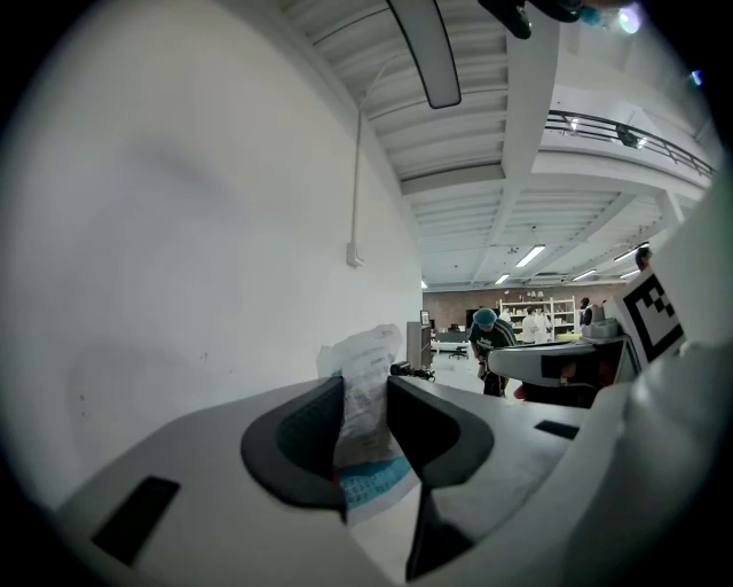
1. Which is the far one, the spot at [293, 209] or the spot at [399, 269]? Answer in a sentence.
The spot at [399, 269] lies farther out.
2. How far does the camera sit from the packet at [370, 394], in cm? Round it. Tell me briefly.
10 cm from the camera.
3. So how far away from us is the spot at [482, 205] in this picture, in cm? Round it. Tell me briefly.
206 cm from the camera.
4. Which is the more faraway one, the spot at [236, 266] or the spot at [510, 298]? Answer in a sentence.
I'd go with the spot at [510, 298].
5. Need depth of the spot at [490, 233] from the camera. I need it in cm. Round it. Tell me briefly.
About 267 cm.
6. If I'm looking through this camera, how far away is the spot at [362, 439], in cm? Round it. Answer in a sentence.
The spot at [362, 439] sits about 10 cm away.
